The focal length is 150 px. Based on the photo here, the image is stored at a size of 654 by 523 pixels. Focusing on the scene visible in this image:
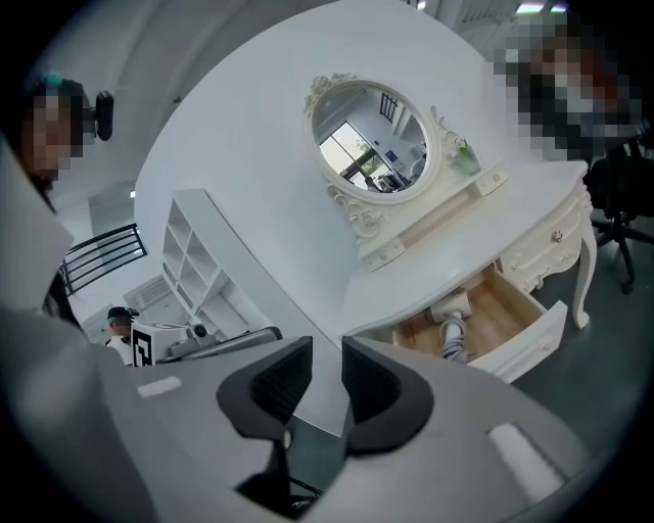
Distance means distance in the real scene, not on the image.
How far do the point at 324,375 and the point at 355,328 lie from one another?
0.780 m

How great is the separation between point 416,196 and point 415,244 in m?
0.206

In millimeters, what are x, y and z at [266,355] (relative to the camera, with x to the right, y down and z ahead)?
(-34, 54, 75)

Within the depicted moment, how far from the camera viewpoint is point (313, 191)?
0.710m

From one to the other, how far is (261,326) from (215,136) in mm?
1521

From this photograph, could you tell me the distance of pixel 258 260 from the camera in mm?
1008

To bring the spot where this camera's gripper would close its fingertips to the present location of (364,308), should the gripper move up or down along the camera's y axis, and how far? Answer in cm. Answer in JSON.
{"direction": "down", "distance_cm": 9.8}

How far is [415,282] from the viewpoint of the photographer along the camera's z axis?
1.249 feet

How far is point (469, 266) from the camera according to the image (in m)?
0.274

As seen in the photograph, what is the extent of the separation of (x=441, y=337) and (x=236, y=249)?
1.084 meters

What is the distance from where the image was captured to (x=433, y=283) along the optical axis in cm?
32.5

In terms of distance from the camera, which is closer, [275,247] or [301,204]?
[301,204]

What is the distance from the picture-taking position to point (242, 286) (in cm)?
82.3

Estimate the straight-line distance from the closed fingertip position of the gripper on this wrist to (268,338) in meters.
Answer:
0.057

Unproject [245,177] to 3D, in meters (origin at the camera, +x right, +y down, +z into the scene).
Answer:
(-0.475, -0.490, 0.785)

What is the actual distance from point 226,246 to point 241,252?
0.348ft

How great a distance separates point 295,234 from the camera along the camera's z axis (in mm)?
837

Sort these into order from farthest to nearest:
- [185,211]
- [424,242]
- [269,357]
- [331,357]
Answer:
[331,357]
[185,211]
[424,242]
[269,357]

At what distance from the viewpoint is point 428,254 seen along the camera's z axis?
17.08 inches

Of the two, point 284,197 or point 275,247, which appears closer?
point 284,197

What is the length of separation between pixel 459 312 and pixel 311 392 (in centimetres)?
93.3

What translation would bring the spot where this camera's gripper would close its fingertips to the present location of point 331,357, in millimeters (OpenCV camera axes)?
(46, 669, 929)

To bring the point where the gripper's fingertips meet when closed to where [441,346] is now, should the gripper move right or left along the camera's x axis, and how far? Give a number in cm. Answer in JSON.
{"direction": "right", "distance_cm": 28.6}

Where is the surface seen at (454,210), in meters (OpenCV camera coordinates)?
(0.494, -0.190, 0.479)

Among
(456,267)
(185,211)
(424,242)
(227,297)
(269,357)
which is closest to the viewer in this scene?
(269,357)

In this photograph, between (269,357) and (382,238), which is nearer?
(269,357)

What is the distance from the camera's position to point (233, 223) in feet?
3.112
